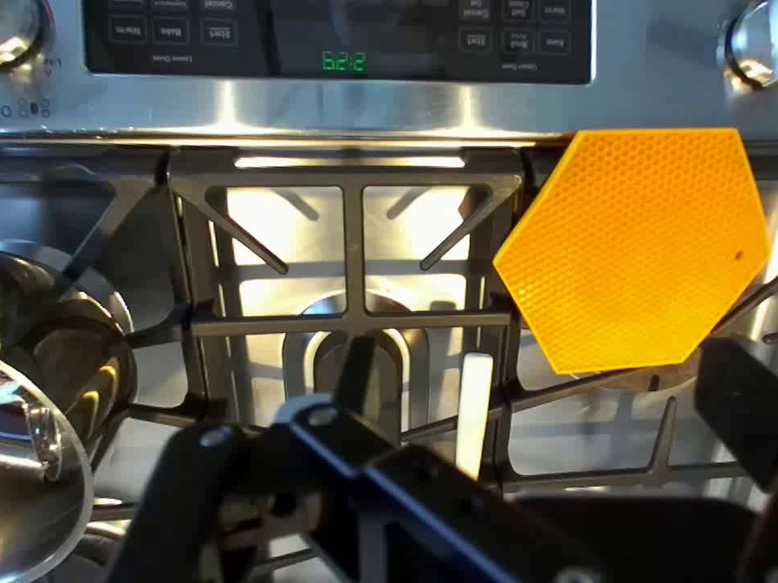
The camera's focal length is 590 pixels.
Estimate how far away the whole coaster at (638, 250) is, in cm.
39.0
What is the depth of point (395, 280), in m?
0.456
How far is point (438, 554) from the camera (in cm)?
8.0
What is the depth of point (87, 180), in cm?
35.7
